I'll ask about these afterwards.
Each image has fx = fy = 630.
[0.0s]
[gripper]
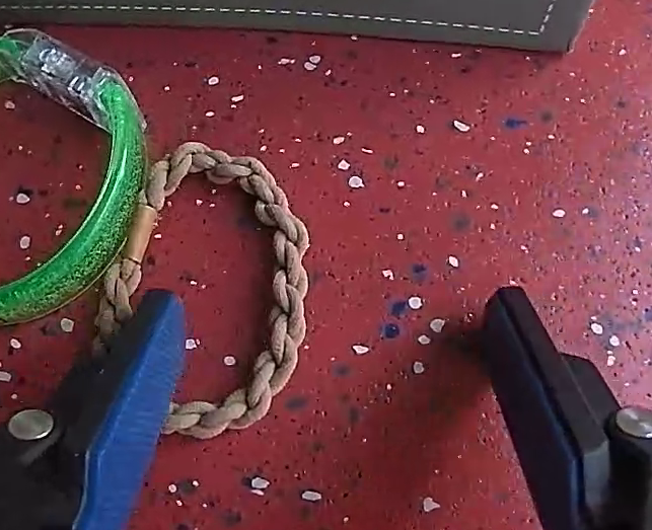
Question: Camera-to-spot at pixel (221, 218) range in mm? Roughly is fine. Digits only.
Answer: 138

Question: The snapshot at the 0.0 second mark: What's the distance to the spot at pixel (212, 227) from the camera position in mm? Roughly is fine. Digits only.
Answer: 137

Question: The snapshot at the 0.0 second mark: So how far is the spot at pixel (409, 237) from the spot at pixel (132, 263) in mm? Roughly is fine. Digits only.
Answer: 60

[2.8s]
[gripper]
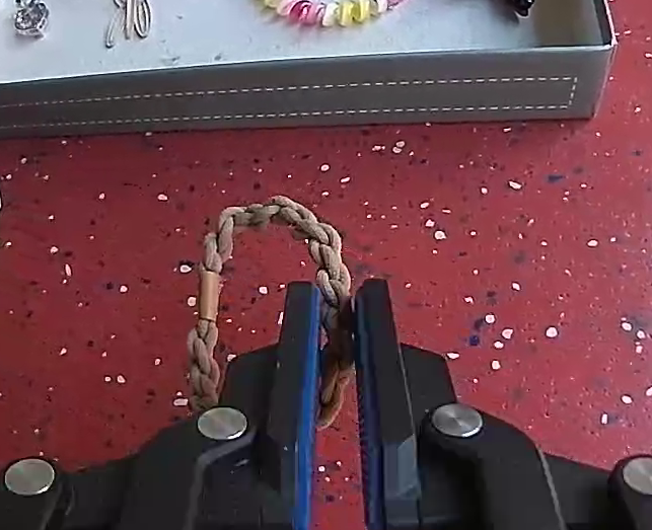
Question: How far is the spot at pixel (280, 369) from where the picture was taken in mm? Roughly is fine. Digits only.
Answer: 92

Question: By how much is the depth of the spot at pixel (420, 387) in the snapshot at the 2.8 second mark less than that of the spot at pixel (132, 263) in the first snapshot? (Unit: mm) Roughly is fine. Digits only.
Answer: 41

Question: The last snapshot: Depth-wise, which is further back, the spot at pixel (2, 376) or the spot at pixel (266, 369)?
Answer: spot at pixel (2, 376)

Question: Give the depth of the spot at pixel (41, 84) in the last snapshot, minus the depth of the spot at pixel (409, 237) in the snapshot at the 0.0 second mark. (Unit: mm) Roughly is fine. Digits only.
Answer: 60

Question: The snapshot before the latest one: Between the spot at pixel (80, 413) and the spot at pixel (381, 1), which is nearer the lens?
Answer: spot at pixel (80, 413)

